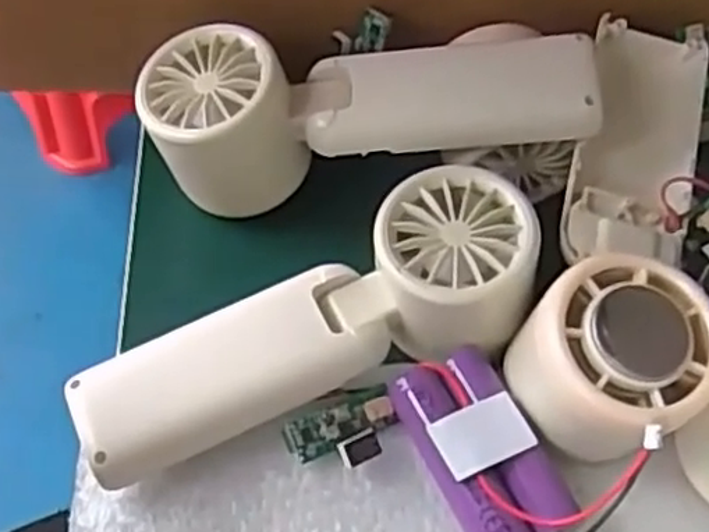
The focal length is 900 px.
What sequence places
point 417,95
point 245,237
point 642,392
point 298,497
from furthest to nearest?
point 245,237
point 417,95
point 298,497
point 642,392

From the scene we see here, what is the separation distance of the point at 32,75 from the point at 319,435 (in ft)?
0.68

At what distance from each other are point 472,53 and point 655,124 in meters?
0.08

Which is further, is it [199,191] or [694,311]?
[199,191]

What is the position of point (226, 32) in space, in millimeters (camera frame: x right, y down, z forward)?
(-48, -87, 337)

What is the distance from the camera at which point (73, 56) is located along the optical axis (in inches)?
14.75

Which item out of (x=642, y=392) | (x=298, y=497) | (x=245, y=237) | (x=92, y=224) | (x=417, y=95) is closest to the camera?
(x=642, y=392)

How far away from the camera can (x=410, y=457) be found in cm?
30.5

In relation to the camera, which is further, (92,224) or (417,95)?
(92,224)

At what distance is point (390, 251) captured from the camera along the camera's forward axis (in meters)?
0.30

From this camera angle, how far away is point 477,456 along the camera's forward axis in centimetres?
28.2

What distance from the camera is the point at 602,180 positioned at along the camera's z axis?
0.33 meters

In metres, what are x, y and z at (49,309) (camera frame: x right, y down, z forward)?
(-0.401, 0.058, 1.182)

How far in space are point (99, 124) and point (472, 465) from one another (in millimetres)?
1040

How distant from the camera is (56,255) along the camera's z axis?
48.92 inches

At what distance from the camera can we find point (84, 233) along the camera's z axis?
126.4 cm

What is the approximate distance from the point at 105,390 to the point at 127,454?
0.077 ft

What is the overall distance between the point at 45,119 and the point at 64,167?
0.08 meters

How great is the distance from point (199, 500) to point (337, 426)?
51mm

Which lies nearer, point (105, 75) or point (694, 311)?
point (694, 311)

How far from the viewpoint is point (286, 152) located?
343 mm

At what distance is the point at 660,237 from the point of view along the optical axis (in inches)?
12.46

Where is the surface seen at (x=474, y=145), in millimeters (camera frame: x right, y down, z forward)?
(43, -43, 326)
